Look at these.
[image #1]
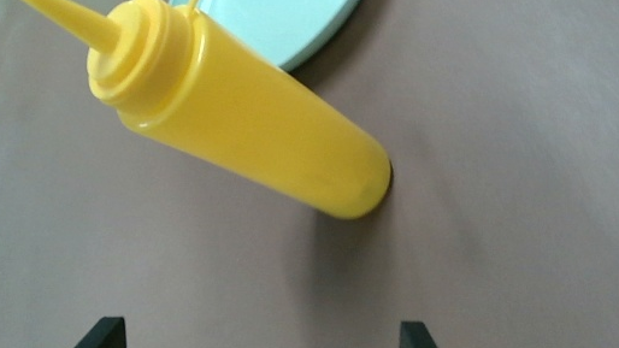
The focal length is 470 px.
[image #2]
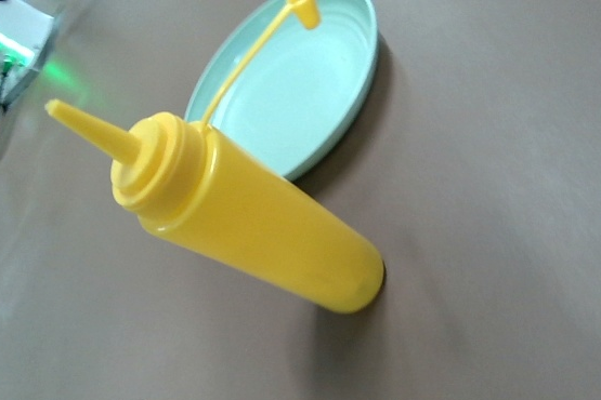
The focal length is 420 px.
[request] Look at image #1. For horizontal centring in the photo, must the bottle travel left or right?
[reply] right
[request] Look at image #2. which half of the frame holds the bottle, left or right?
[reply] left
